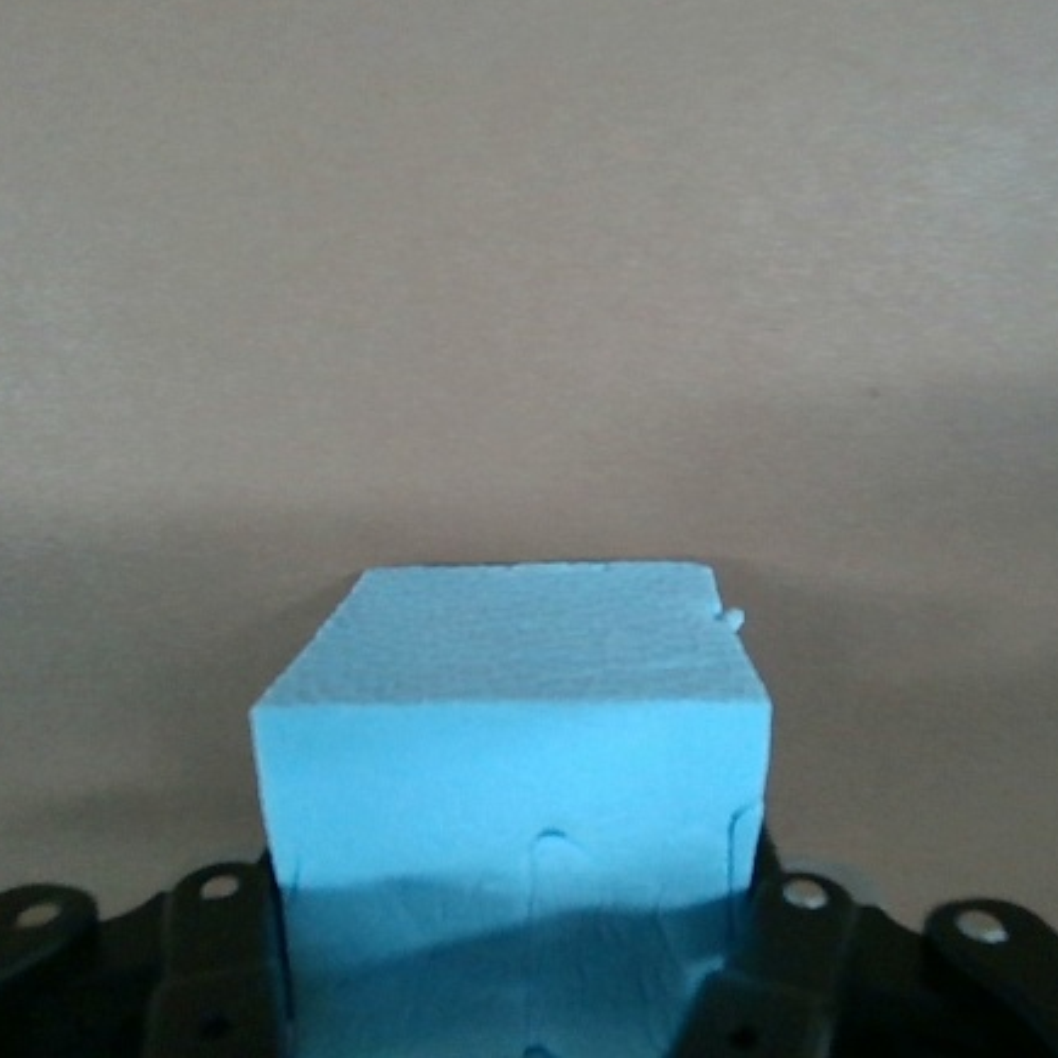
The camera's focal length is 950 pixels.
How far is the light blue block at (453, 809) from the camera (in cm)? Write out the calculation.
Physical size: about 5.8 cm
Edge pixels: (263, 809), (760, 809)
Size in pixels = 760 - 263 = 497 px
Distance from the camera = focal length * physical size / size in pixels = 950 * 5.8 / 497 = 11.1 cm
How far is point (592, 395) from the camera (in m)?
0.161
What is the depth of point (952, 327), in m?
0.169
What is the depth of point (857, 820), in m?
0.175
